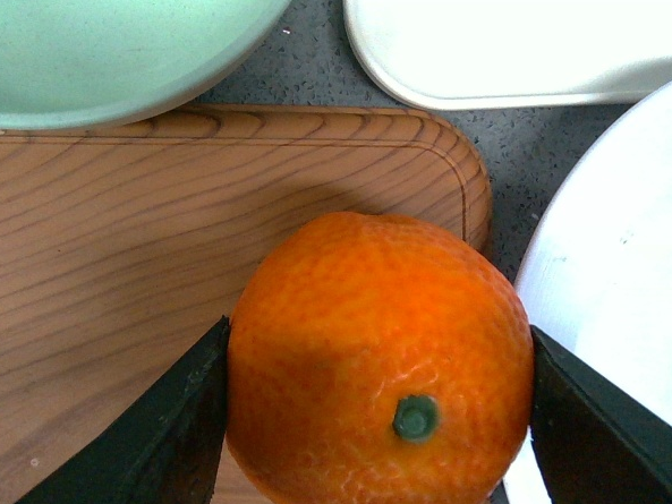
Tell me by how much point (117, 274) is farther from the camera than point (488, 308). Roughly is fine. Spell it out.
Five centimetres
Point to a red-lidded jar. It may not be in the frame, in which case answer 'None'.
None
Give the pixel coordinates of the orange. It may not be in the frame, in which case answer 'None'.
(381, 367)
